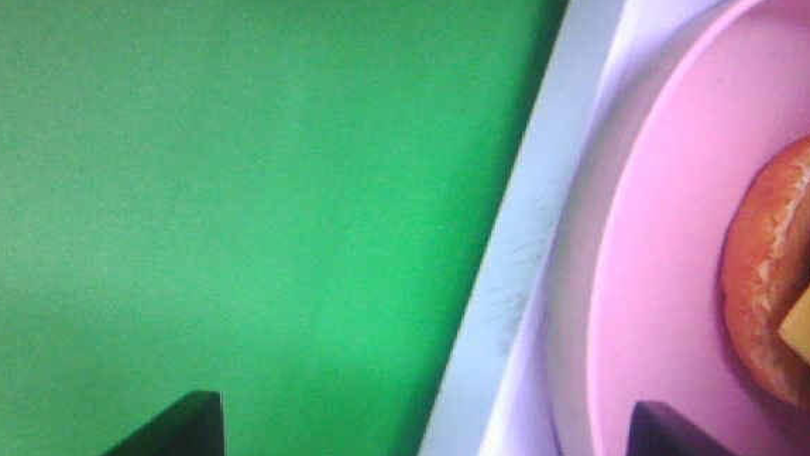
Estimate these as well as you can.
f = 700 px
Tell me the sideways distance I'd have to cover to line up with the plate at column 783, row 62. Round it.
For the plate at column 783, row 62: 0.12 meters to the right.

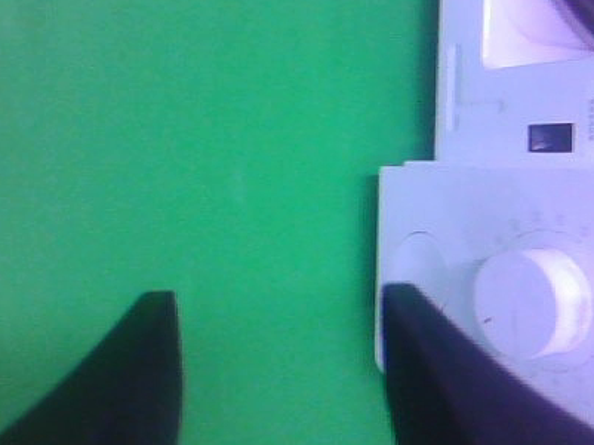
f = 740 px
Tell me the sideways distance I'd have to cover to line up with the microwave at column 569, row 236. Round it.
For the microwave at column 569, row 236: 0.10 meters to the right.

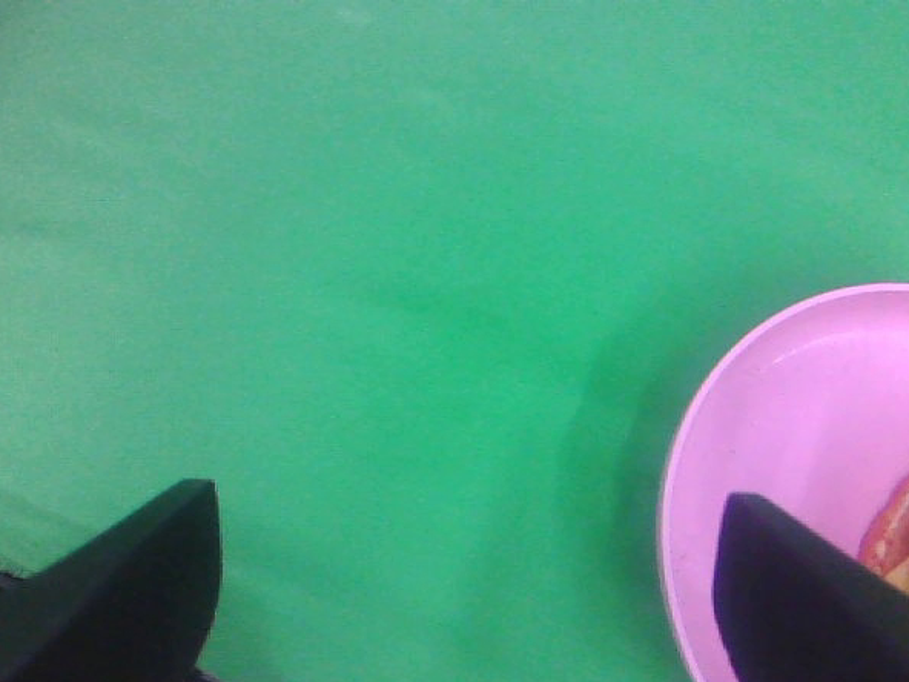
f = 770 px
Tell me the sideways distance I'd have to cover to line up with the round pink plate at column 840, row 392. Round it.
For the round pink plate at column 840, row 392: 0.15 meters to the right.

